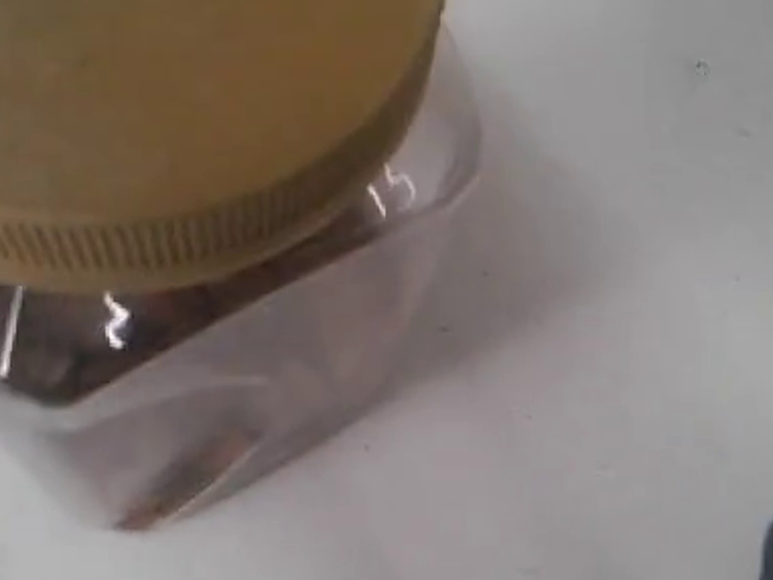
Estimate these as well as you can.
Which direction of camera yaw, left or right, would take the jar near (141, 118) farther from the middle of the image? -> Right.
Which way should the camera turn, left or right, for the jar to leave the frame before whatever is at the centre of the current view does? -> Right.
Turning the photo upside down by spinning it 180 degrees, on which side would the lid appear, right or left? -> Right.
